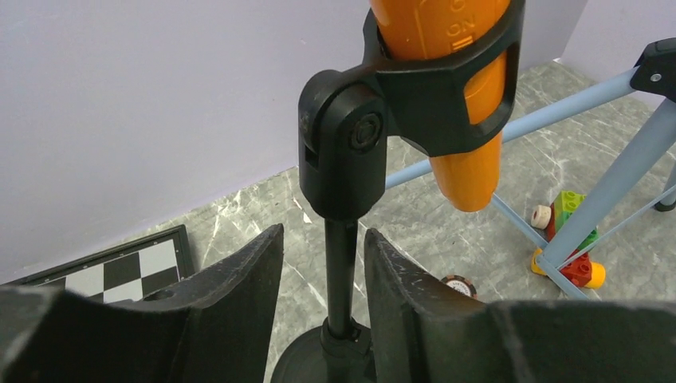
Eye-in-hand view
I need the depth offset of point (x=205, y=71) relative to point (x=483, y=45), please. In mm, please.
255 mm

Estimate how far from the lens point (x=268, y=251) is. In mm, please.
112 mm

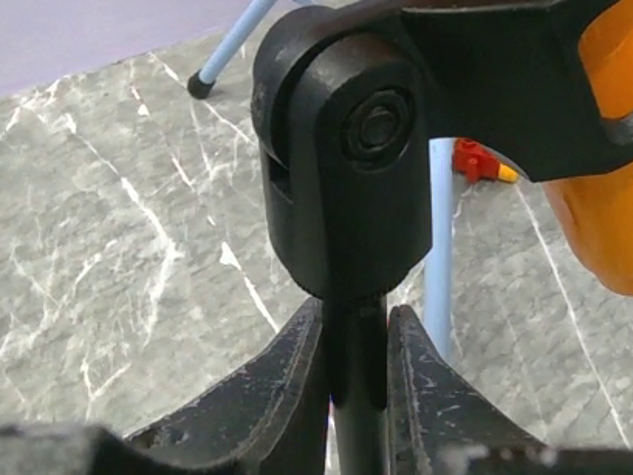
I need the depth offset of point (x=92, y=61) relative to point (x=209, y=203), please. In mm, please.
142 mm

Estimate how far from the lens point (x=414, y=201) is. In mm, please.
99 mm

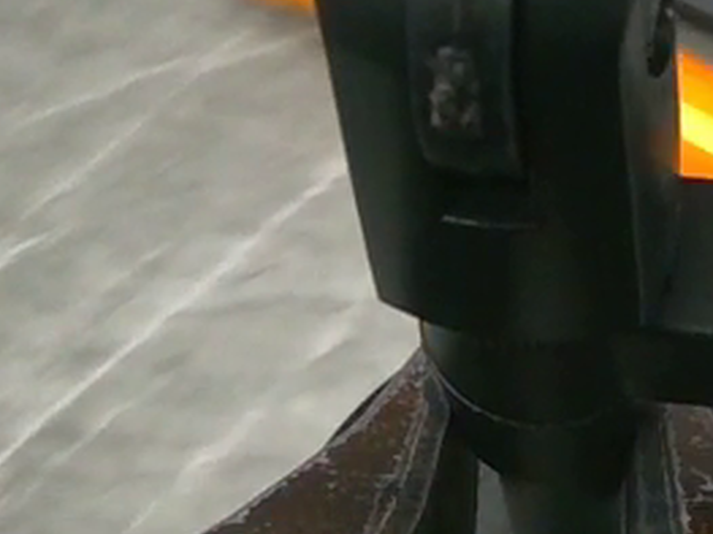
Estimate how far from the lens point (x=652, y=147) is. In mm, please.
87 mm

